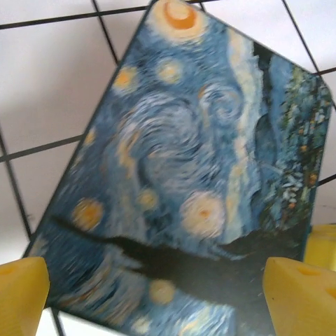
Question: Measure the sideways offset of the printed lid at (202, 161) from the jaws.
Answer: Right: 24mm

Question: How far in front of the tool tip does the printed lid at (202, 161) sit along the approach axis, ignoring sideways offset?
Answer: Around 60mm

